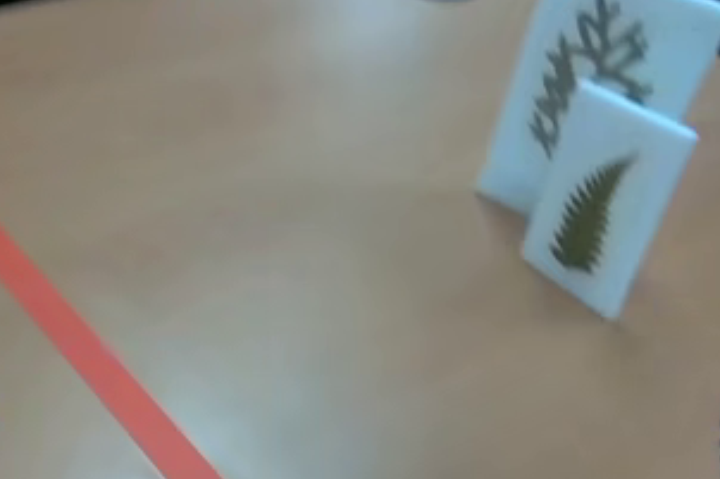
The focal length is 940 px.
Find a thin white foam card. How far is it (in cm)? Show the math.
Pixel: (623, 156)
Edges: (562, 284), (641, 108)
Size in the image = sqrt((641 - 562)**2 + (284 - 108)**2) = 193 px
Real size ~ 10.1 cm
Depth = focal length * real size / size in the image = 940 * 10.1 / 193 = 49.2 cm
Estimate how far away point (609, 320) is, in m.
0.489
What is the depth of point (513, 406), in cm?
43.8
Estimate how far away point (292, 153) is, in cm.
56.1
